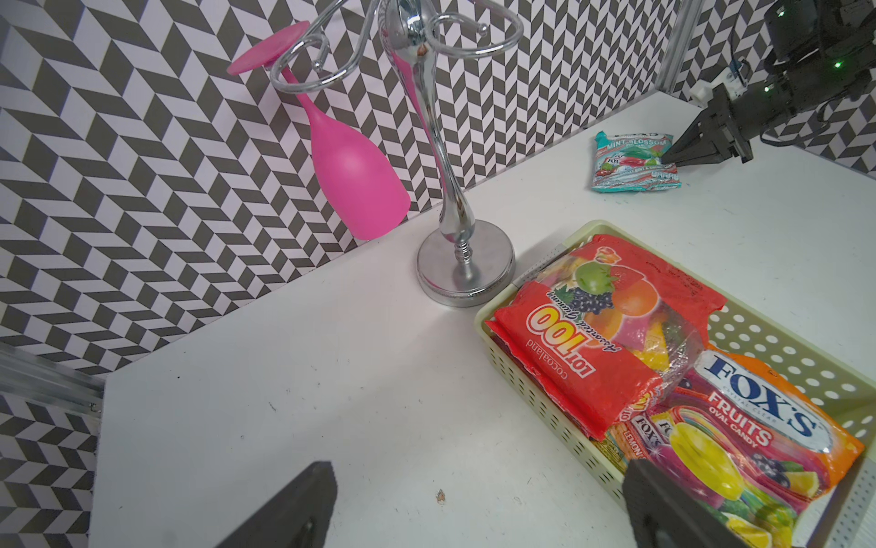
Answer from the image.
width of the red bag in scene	171 mm
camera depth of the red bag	266 mm
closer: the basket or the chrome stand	The basket
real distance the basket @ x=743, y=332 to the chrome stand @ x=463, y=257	317 mm
